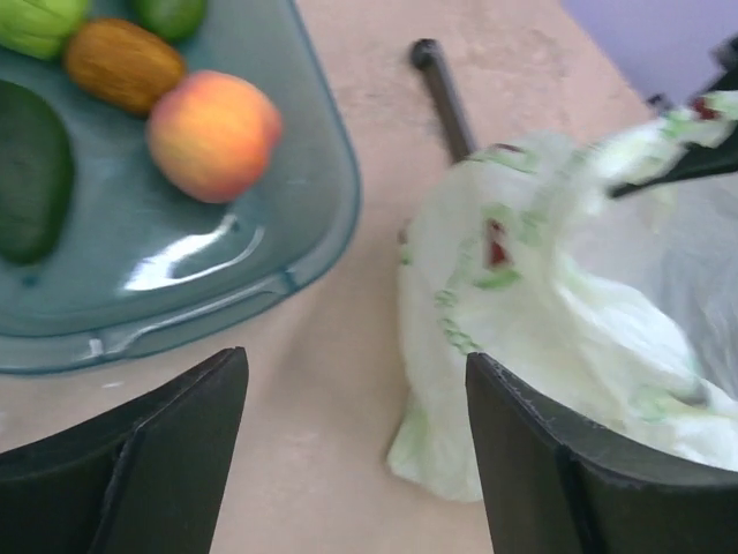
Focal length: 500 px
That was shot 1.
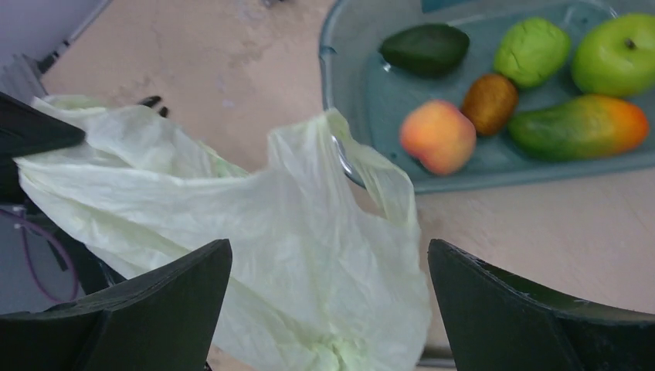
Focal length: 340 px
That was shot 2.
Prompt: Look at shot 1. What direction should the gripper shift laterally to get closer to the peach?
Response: left

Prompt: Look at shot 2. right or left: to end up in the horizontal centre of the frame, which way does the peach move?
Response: left

